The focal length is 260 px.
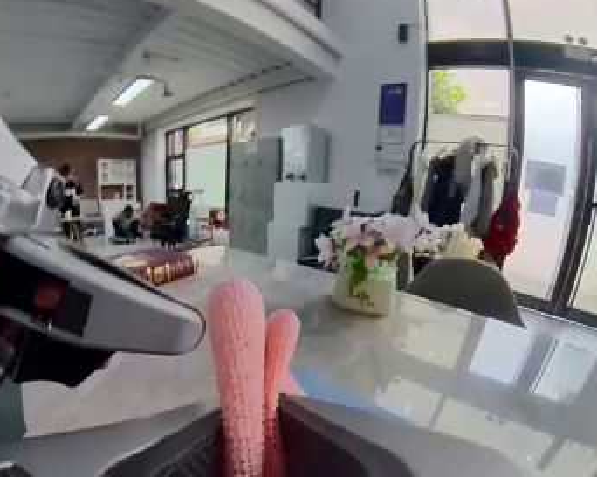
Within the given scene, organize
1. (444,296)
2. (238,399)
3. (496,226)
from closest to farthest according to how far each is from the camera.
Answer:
(238,399), (444,296), (496,226)

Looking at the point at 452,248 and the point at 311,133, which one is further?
the point at 311,133

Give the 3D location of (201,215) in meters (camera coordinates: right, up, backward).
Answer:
(-1.702, 0.423, -4.467)

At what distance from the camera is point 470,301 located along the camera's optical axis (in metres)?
0.671

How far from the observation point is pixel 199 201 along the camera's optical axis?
462.8 cm

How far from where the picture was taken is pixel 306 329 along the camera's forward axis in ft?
1.336

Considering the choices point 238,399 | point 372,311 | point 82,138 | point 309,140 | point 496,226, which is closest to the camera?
point 238,399

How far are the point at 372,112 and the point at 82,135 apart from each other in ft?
17.904

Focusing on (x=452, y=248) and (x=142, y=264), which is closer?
(x=142, y=264)

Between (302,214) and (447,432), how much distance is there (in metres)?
2.820

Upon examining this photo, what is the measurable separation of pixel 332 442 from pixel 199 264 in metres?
0.686

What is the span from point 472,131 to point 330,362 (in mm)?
3177

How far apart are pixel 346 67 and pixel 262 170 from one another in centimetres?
164.4

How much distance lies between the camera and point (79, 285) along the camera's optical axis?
82 mm

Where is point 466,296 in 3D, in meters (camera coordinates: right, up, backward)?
(0.481, -0.153, -0.682)

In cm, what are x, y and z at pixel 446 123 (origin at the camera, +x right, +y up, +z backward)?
(165.1, 129.5, -270.7)

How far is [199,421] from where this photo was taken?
2.70 inches

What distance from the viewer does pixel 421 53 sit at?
250.3 centimetres

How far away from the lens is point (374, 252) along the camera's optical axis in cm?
45.1

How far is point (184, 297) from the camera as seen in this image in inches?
18.76

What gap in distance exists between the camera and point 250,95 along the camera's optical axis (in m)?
3.858

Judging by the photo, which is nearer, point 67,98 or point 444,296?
point 444,296

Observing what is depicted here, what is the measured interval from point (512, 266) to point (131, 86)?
495.6 cm
